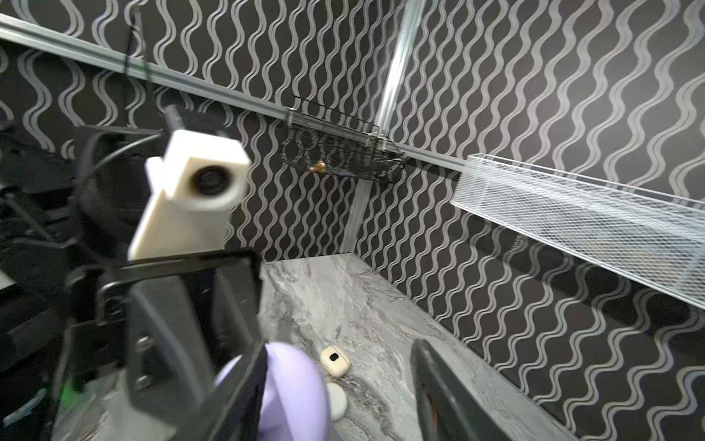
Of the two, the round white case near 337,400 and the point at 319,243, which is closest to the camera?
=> round white case near 337,400
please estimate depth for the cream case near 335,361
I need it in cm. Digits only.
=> 43.7
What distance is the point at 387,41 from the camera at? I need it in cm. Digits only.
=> 77.6
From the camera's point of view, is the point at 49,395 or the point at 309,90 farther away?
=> point at 309,90
